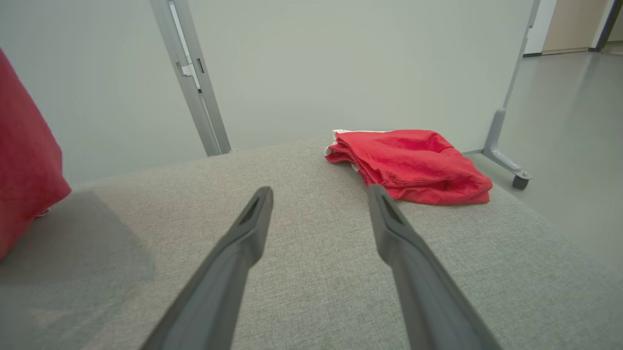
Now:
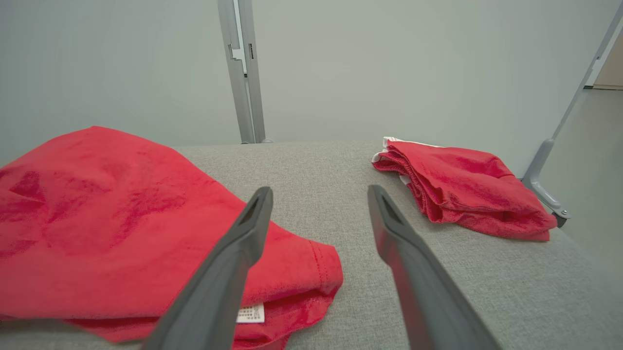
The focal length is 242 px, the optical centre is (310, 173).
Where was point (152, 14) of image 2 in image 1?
[93, 43]
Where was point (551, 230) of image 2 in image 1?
[491, 191]
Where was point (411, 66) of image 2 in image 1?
[359, 59]
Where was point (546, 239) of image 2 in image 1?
[486, 200]
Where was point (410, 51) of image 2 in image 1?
[355, 45]
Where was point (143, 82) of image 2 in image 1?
[96, 112]
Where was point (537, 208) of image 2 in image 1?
[470, 173]
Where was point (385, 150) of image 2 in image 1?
[335, 143]
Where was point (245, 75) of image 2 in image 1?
[199, 90]
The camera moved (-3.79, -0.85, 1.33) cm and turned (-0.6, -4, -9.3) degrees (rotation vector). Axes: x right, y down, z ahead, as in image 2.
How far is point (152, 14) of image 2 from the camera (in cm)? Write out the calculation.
In image 1: (93, 43)
Lens distortion: too large to triangulate
Depth ≈ 54.9 cm
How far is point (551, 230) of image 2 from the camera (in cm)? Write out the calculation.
In image 1: (491, 191)
Lens distortion: too large to triangulate
Depth ≈ 26.0 cm
